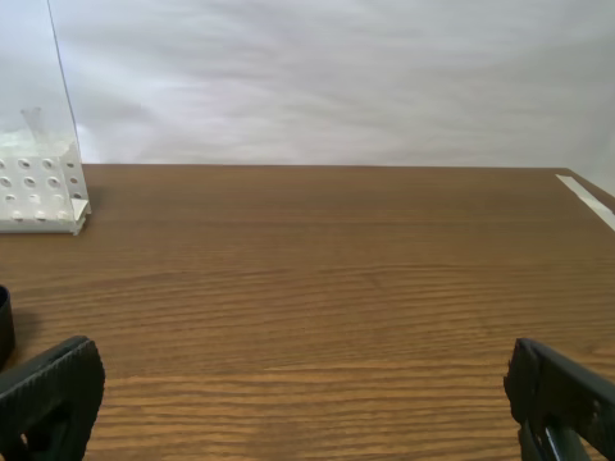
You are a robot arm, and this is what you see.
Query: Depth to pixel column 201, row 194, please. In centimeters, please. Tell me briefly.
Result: Seen from the camera, pixel column 201, row 194 lies at a depth of 53.3 cm.
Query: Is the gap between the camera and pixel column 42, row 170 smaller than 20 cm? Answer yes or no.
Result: No
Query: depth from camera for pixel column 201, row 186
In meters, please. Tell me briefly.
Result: From the viewpoint of this photo, pixel column 201, row 186 is 0.554 m away.
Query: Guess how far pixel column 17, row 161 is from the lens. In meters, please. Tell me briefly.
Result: The camera is separated from pixel column 17, row 161 by 0.389 m.
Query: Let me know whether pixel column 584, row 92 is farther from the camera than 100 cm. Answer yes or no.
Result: No
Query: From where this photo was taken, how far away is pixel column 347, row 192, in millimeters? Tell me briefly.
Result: Looking through the camera, pixel column 347, row 192 is about 566 mm away.
